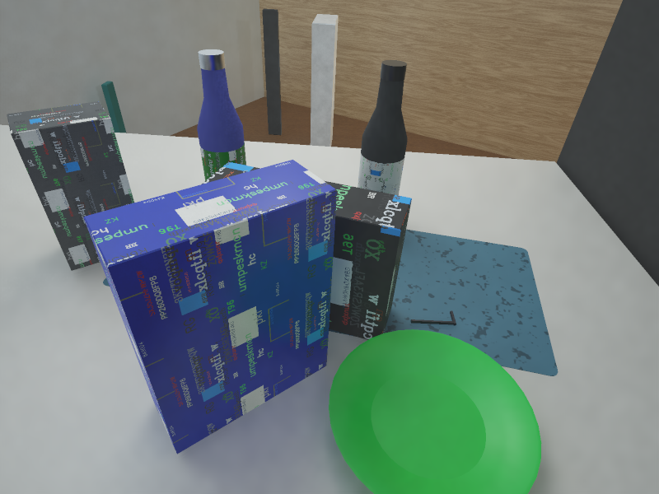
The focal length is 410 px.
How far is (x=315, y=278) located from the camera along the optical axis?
338 mm

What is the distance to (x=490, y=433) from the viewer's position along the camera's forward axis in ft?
1.208

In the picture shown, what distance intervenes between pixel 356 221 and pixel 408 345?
150mm

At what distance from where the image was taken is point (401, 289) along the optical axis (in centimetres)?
52.0

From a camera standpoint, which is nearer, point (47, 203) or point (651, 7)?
point (47, 203)

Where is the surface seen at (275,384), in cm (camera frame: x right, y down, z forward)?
(-5.0, 12.7, 38.3)

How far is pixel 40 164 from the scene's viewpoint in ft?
1.446

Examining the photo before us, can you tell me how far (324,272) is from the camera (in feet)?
1.119

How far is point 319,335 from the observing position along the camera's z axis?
0.386 meters

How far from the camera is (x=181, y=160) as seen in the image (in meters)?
0.776

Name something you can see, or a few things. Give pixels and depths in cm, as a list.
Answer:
- bottle (385, 134): 52.3 cm
- plate (432, 418): 37.9 cm
- hex key (436, 321): 47.4 cm
- box (72, 170): 46.2 cm

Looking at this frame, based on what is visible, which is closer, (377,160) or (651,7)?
(377,160)

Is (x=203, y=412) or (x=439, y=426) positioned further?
(x=439, y=426)

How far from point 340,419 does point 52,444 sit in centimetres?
24.5

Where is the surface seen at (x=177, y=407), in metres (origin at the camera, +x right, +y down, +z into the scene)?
(-0.116, 0.122, 0.317)

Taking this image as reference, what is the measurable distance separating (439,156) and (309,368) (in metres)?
0.583

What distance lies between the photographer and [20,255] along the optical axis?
54.2 cm

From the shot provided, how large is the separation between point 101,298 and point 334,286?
0.280m
